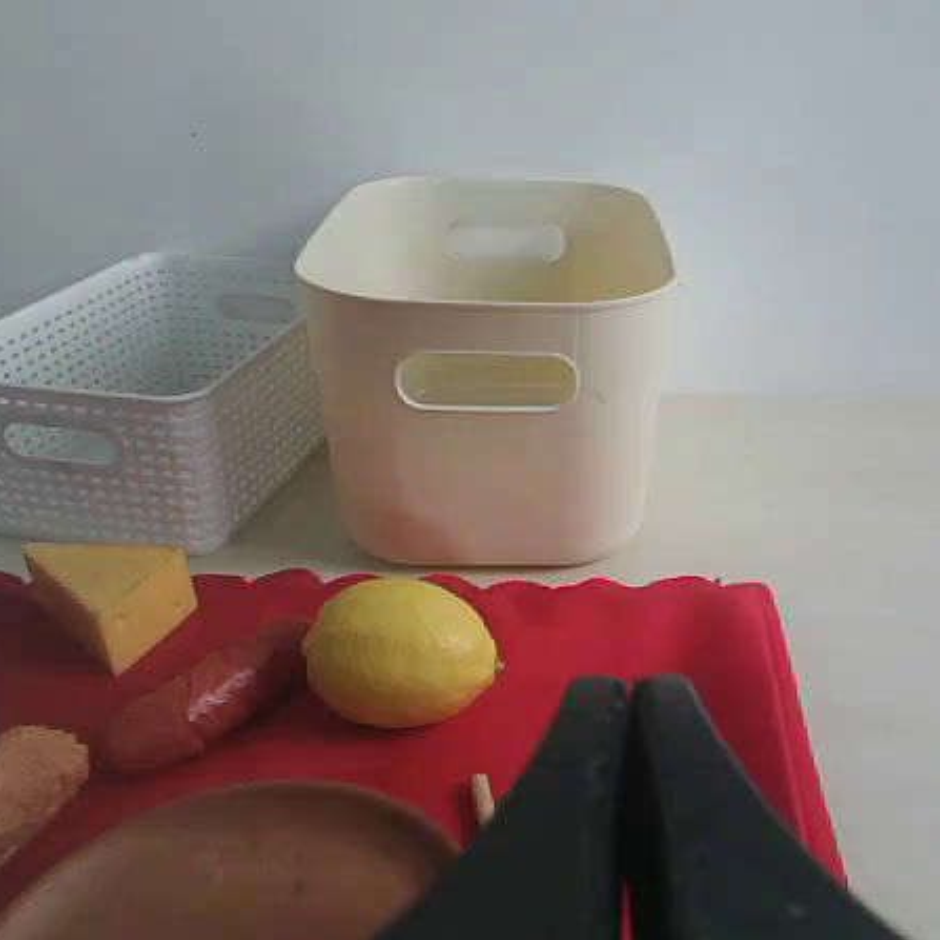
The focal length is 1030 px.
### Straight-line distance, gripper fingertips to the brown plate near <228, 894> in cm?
26.5 centimeters.

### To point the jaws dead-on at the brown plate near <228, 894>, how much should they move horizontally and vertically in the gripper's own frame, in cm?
Left 12.4 centimeters; down 16.9 centimeters.

